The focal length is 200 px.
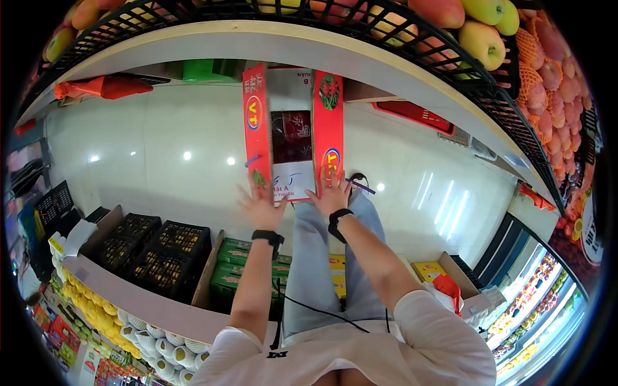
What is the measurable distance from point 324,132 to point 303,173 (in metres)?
0.162

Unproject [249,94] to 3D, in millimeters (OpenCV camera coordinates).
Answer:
(-174, -310, 513)

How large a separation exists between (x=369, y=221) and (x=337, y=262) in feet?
1.505

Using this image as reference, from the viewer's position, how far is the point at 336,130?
605mm

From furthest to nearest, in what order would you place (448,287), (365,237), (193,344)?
(448,287), (193,344), (365,237)

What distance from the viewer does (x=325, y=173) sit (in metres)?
0.595

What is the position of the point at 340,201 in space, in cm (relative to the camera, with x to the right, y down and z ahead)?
(8.8, 1.0, 52.9)

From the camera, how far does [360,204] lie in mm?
970

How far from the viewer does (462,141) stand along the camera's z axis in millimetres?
807

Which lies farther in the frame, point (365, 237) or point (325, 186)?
point (325, 186)

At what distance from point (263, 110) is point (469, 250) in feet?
7.238

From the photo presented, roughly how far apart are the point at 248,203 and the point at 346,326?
418 mm

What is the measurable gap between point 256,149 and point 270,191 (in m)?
0.134

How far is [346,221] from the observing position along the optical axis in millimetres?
458

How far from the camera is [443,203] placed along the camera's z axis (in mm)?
2622

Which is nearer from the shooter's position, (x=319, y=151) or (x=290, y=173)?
(x=319, y=151)

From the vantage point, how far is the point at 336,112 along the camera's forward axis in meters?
0.578

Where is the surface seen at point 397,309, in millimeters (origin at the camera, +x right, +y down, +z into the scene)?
(146, 180, 258)

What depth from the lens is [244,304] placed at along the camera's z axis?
1.111ft

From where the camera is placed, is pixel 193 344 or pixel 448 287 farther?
pixel 448 287

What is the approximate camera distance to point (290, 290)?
1.778ft

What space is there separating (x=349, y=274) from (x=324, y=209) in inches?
12.11

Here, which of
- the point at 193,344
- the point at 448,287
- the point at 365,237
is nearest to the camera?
the point at 365,237
